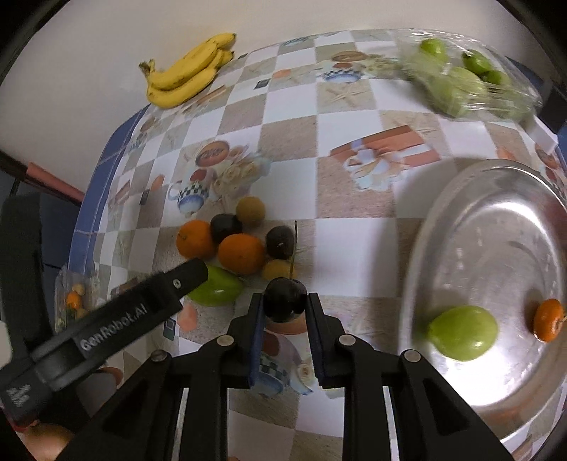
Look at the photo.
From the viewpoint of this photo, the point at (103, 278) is 28.6 centimetres away.
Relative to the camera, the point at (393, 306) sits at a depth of 13.8 centimetres.
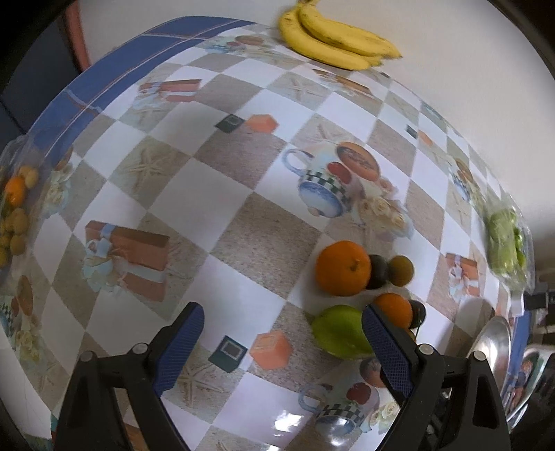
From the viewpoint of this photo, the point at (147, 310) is 13.0 centimetres away.
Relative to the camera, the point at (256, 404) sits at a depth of 12.7 centimetres.
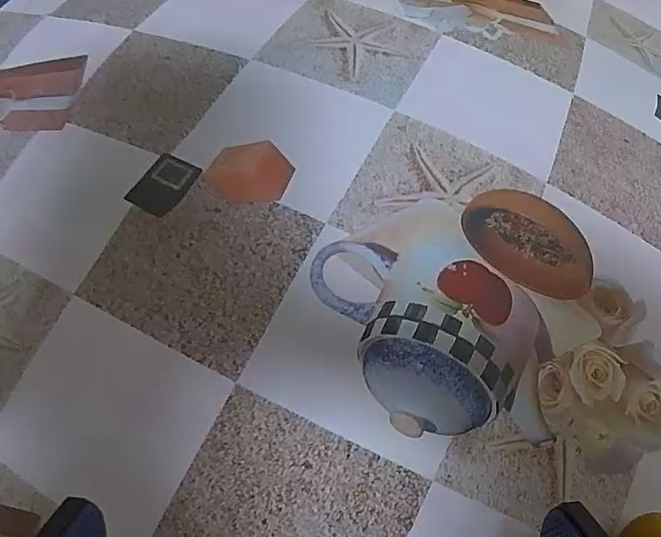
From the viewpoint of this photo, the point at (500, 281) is 17.2 centimetres away.
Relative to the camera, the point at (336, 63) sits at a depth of 21.5 centimetres.
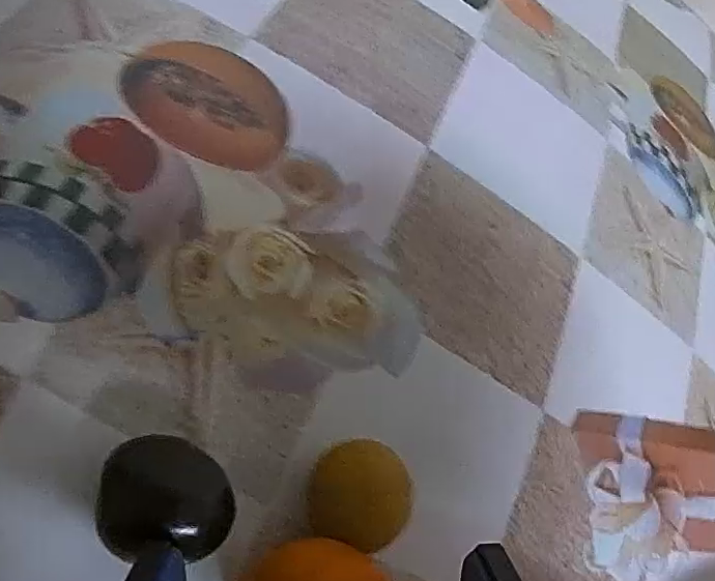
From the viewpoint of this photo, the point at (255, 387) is 15.2 centimetres away.
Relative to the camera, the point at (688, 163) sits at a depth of 27.1 centimetres.
